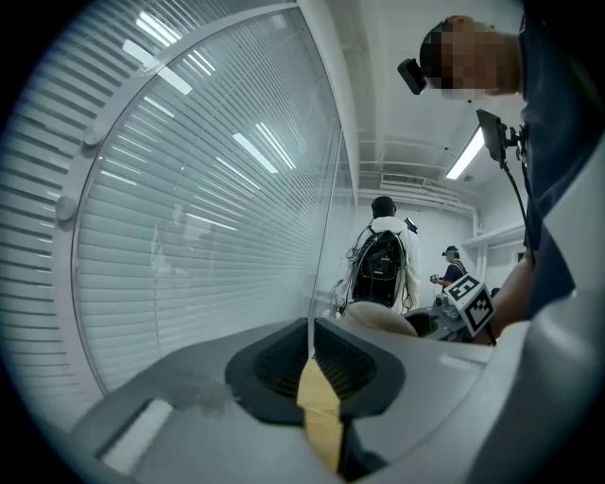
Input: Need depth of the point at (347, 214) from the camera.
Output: 2012 mm.
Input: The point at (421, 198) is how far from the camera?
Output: 2311 mm.
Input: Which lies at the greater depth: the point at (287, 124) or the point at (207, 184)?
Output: The point at (287, 124).
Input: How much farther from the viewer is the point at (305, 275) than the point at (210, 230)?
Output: 590 mm.
